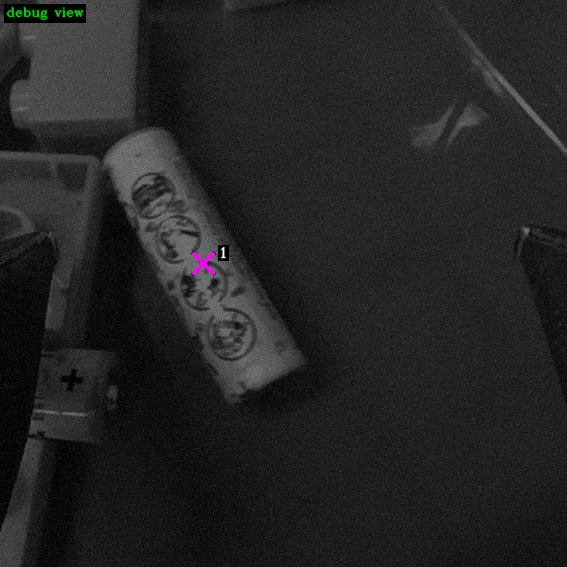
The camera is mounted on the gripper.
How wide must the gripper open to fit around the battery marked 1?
Just about 1.5 centimetres.

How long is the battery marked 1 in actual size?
Maybe 5.0 centimetres.

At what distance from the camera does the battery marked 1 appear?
Close to 11.4 centimetres.

